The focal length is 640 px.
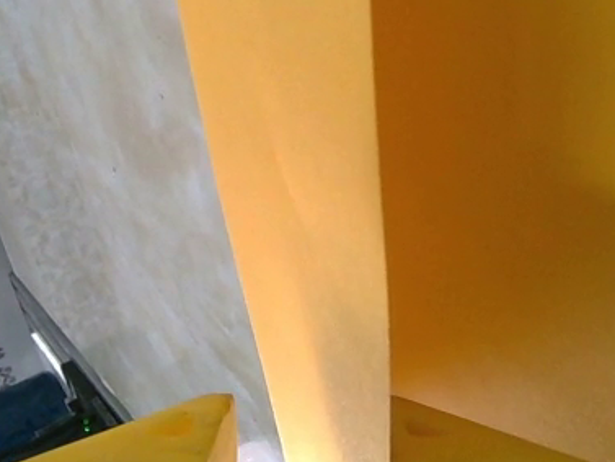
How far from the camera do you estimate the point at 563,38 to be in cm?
6.6

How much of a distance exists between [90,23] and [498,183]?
16.0 cm

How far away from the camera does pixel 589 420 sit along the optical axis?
8.9 cm

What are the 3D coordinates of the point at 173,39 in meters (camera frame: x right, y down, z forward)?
(-0.032, -0.046, 0.150)

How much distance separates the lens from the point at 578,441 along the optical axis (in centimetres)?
9.3

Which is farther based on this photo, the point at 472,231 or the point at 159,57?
the point at 159,57

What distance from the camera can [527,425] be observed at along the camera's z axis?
0.317 ft

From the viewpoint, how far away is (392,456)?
7.4 cm

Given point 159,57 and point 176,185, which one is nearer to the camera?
point 159,57

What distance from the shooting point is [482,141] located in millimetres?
72

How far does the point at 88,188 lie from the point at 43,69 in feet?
0.174

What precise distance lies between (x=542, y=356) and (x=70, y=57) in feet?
0.637

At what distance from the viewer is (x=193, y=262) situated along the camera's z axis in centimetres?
20.0

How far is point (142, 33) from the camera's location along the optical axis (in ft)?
0.538

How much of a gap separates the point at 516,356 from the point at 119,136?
16.0 centimetres

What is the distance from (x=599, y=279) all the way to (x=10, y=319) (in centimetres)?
73.9

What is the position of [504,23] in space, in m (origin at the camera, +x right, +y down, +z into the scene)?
(0.021, -0.022, 0.066)

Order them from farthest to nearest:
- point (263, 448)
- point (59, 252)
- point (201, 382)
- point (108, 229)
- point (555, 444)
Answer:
point (59, 252)
point (108, 229)
point (201, 382)
point (263, 448)
point (555, 444)

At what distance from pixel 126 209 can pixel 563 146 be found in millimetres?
192

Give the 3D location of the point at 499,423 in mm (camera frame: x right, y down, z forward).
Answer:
(29, 29, 99)

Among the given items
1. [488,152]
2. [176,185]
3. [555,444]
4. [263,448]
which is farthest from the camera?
[263,448]

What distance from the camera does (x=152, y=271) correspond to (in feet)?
0.787

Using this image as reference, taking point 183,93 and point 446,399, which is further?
point 183,93
